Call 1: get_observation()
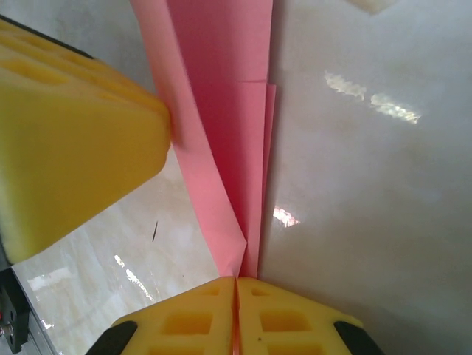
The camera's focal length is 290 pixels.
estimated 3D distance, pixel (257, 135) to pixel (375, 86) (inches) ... 1.2
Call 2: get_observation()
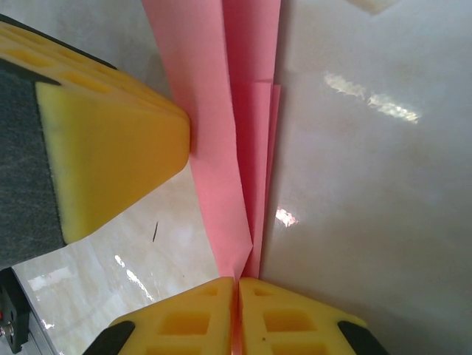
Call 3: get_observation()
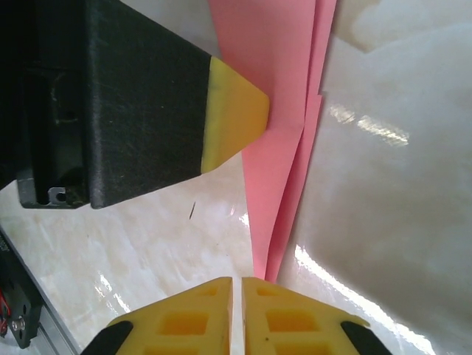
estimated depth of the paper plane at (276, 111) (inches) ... 4.6
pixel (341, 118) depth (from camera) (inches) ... 4.0
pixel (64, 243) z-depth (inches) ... 9.0
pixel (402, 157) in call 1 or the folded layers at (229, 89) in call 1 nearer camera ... pixel (402, 157) in call 1
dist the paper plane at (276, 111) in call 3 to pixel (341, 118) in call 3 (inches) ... 1.0
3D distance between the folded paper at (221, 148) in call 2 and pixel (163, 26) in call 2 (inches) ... 1.7
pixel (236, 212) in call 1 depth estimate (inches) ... 3.4
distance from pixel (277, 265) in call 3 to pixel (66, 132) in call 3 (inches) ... 3.6
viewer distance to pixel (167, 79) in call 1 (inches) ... 3.7
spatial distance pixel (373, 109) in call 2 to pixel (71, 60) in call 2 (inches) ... 3.0
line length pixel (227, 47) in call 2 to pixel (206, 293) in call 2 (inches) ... 2.6
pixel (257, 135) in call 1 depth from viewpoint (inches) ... 3.1
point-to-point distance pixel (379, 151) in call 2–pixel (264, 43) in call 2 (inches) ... 1.5
